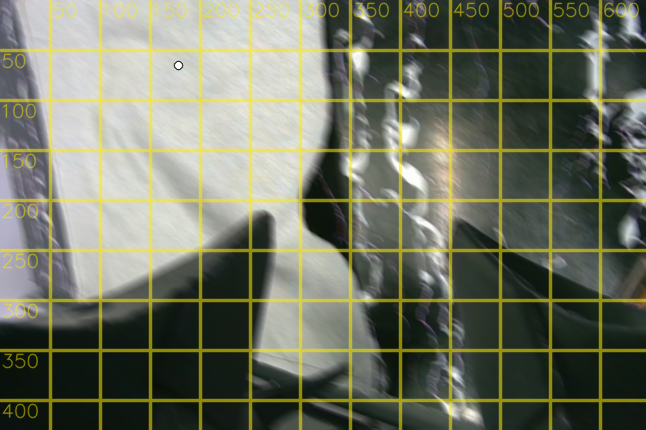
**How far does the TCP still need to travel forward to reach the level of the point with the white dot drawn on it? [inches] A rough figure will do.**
10

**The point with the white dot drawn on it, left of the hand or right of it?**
left

